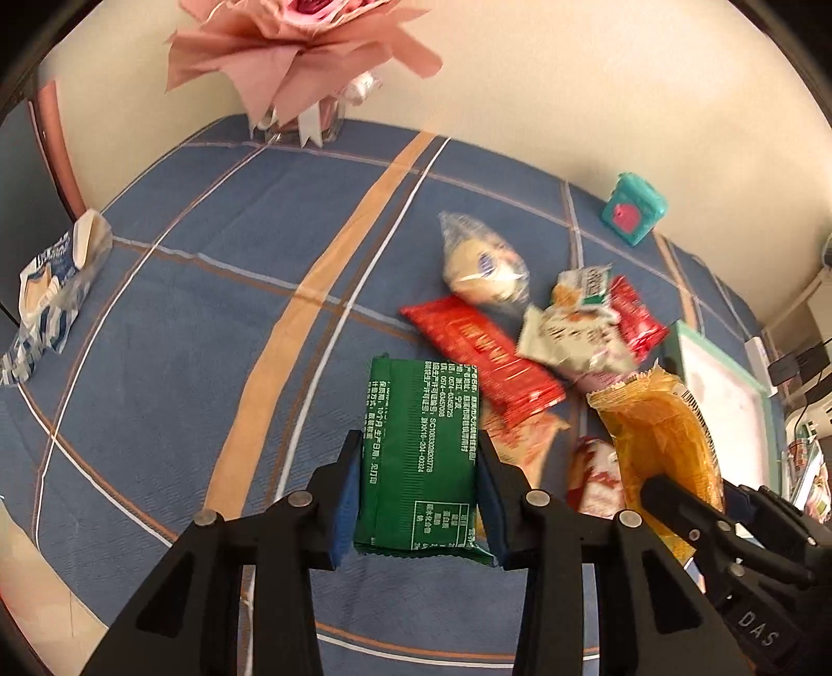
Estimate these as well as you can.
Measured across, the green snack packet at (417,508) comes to 3.8cm.
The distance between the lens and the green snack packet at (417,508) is 9.6cm.
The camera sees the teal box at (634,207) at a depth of 32.5cm.
